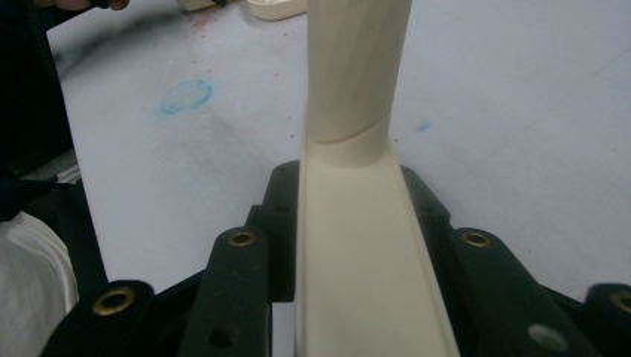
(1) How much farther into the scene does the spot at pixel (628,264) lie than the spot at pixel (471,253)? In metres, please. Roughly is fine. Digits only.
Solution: 0.09
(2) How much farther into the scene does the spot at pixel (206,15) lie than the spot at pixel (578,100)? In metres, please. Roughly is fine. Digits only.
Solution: 0.16
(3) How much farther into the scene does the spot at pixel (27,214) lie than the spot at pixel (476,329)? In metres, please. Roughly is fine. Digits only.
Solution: 0.25
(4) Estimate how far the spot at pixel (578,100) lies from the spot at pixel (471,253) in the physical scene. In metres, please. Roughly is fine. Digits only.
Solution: 0.22
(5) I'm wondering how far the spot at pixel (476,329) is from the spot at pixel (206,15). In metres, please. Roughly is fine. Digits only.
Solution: 0.42
